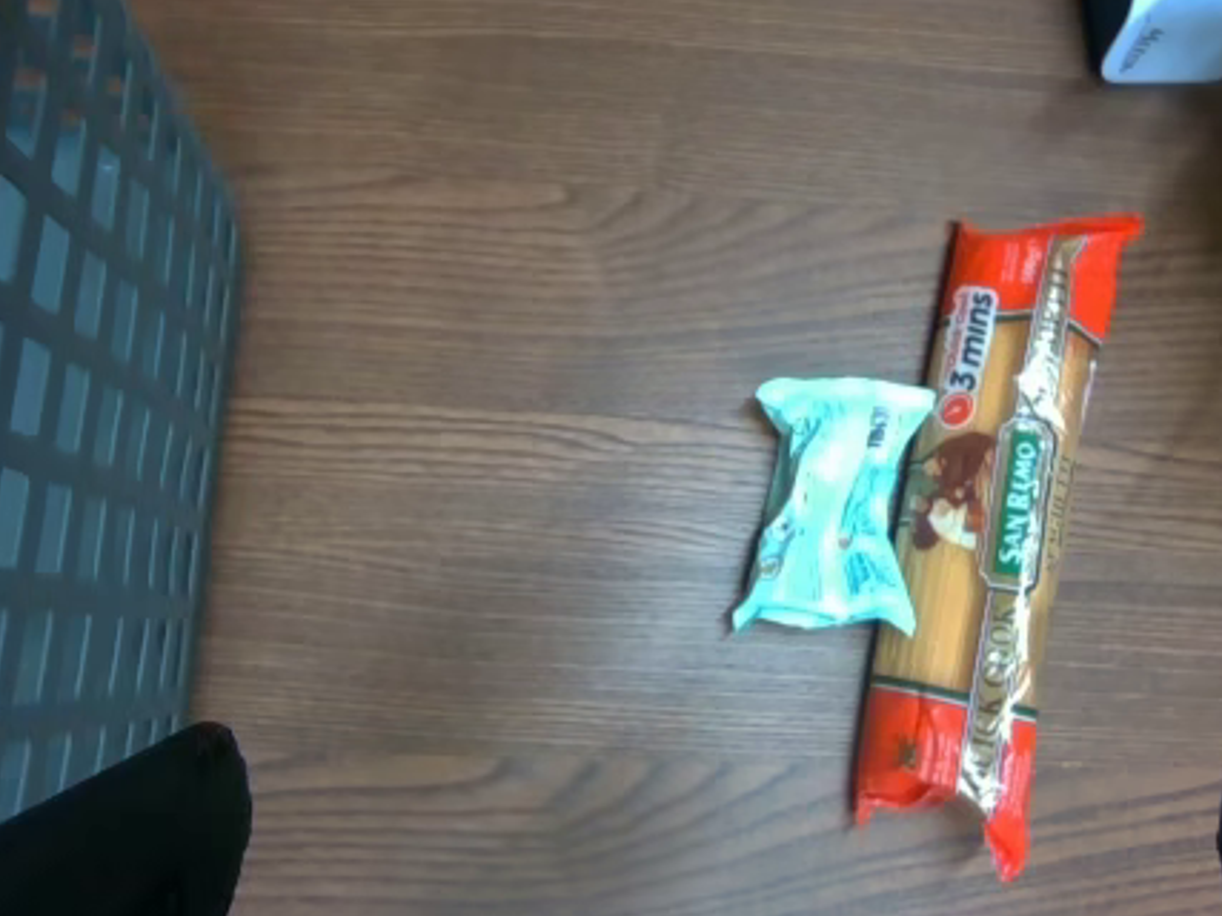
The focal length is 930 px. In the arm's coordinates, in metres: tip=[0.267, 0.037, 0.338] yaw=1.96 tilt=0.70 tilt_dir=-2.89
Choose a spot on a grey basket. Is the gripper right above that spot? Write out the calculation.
Grey basket: at (18, 230)
Spot straight below the gripper: (635, 694)
Offset right in the picture ≈ -0.178 m
Offset up in the picture ≈ 0.126 m
Picture right, in the arm's axes = (cos(yaw), sin(yaw)) = (cos(1.96), sin(1.96)) = (-0.379, 0.925)
Picture up, in the arm's axes = (-sin(yaw), cos(yaw)) = (-0.925, -0.379)
Move = offset right × picture right + offset up × picture up = -0.178 × (-0.379, 0.925) + 0.126 × (-0.925, -0.379) = (-0.049, -0.212) m
Goal = tip + move = (0.267, 0.037) + (-0.049, -0.212) = (0.218, -0.175) m
Length of the move = √((-0.049)² + (-0.212)²) = 0.218 m
Lined up (within 0.02 m)? 0.218 ≥ 0.02, so no
